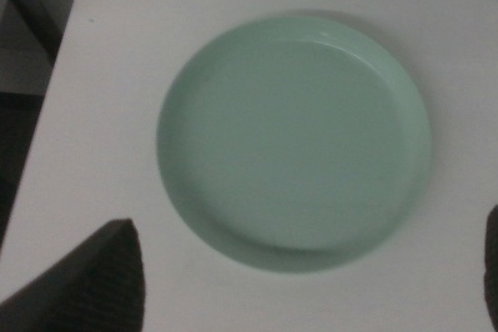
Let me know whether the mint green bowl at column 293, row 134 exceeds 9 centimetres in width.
yes
